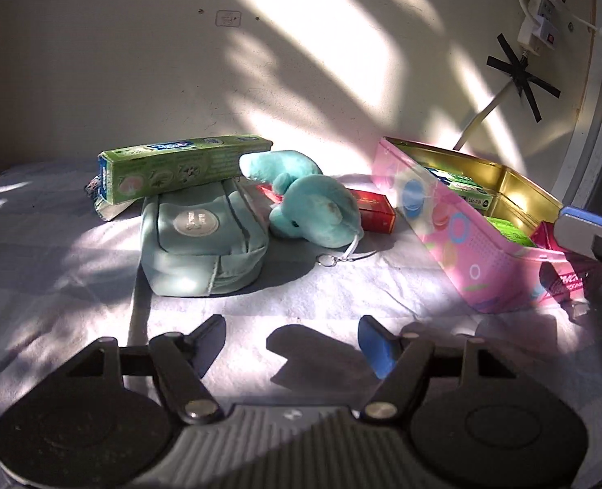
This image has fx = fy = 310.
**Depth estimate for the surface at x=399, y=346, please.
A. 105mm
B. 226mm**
A

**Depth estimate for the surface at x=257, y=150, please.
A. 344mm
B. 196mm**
A

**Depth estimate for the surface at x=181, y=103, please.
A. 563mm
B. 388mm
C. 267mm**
B

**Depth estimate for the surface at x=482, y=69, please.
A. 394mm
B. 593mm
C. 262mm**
A

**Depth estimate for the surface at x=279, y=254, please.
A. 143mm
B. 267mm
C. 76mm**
B

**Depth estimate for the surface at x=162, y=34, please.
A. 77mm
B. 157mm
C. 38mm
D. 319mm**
D

